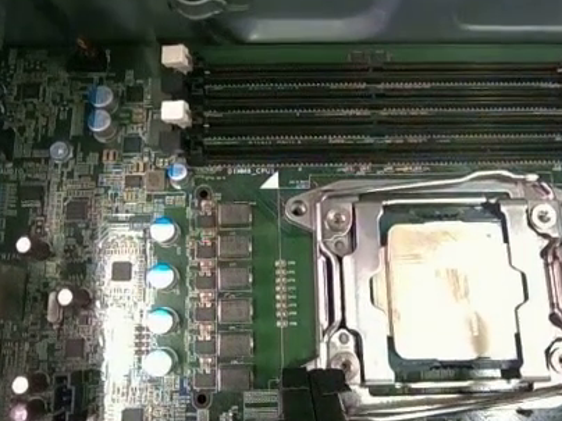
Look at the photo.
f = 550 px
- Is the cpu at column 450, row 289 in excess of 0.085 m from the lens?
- Yep.
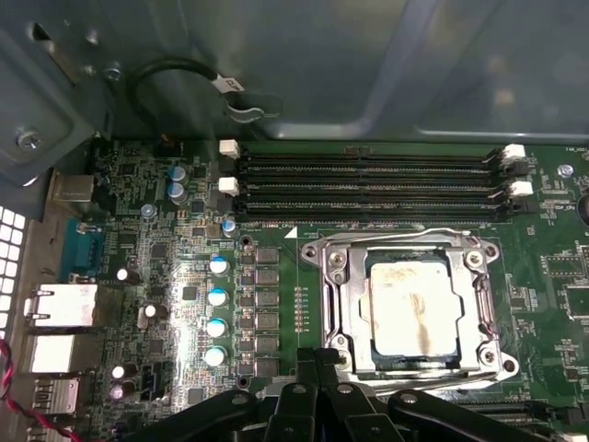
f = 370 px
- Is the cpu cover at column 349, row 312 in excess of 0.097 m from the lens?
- Yep.
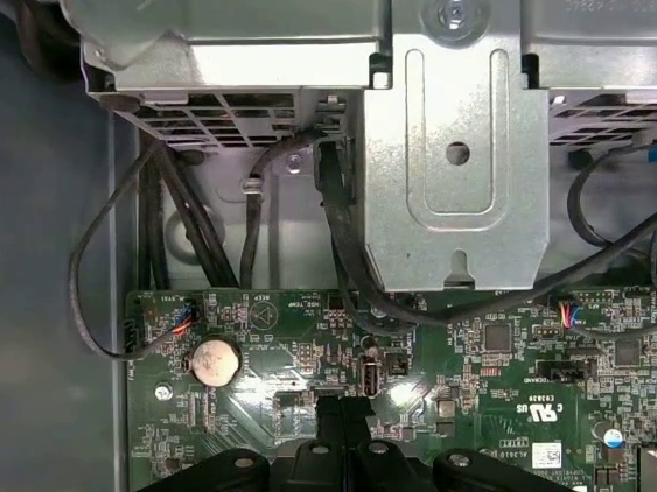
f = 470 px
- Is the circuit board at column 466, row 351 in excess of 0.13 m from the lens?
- Yep.
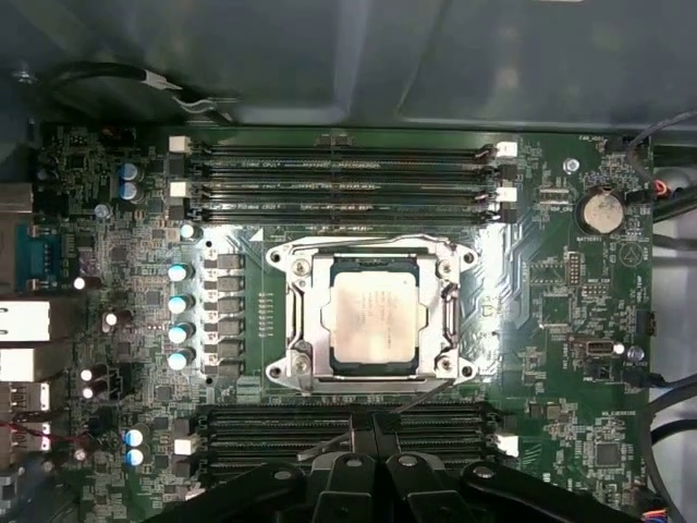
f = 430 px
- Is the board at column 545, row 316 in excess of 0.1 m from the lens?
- Yep.
